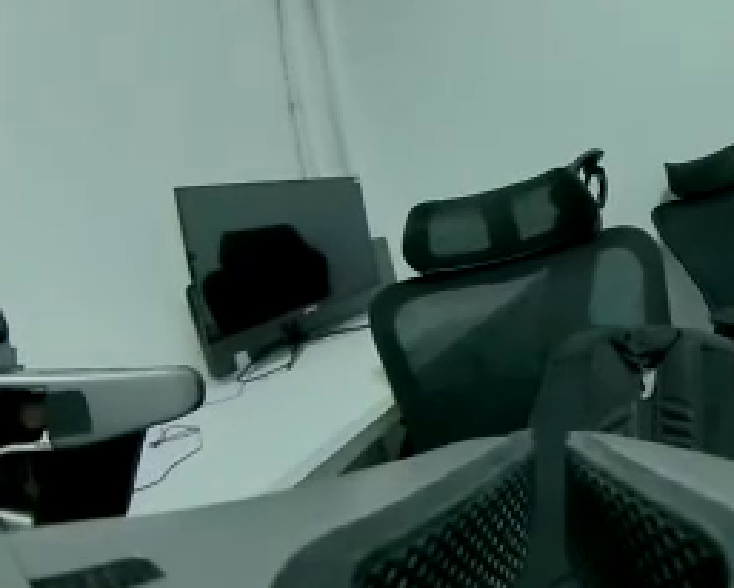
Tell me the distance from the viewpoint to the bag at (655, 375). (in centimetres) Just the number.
51.5
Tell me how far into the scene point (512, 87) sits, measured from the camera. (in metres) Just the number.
1.501
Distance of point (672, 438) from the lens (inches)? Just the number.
16.8
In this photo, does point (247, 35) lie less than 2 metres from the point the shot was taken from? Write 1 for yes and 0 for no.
1
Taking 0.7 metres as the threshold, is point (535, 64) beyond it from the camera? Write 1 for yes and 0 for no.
1
